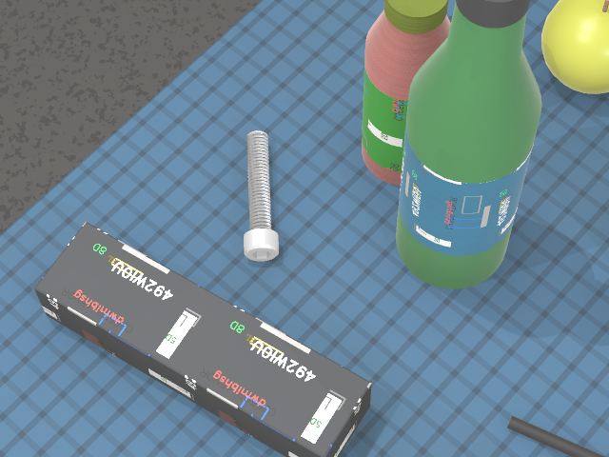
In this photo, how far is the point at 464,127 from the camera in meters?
0.592

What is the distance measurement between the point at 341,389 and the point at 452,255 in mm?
90

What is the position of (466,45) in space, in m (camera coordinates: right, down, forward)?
(0.066, -0.075, 0.558)

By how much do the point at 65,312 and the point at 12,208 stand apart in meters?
0.809

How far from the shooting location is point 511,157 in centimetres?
61.1

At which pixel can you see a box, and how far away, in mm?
[204, 347], 675 mm

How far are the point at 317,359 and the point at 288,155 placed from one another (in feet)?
0.465

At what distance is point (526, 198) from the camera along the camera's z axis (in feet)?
2.459

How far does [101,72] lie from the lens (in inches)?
61.32

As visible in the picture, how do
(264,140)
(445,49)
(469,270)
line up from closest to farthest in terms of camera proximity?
(445,49)
(469,270)
(264,140)

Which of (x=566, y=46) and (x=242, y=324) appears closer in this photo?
(x=242, y=324)

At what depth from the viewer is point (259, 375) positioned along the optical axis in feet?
2.189

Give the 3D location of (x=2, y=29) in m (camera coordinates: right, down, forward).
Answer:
(-0.351, -0.230, 1.587)

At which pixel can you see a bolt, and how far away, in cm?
(259,203), 73.6 cm

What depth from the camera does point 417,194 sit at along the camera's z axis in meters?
0.657

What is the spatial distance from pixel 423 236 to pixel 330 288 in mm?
68

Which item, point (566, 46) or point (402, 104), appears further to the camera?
point (566, 46)

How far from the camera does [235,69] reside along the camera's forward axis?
2.597 ft

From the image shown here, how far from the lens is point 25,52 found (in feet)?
5.158
